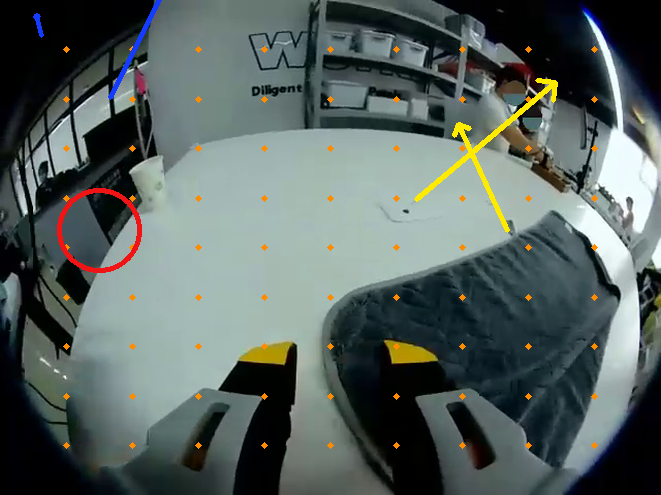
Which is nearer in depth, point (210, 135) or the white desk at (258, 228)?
white desk at (258, 228)
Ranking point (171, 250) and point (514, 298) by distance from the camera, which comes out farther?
point (171, 250)
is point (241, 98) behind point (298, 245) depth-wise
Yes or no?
Yes
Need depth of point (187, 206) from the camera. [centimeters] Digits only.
30.7
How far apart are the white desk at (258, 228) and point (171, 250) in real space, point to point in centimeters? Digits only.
12.5
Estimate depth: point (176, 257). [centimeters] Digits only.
21.9
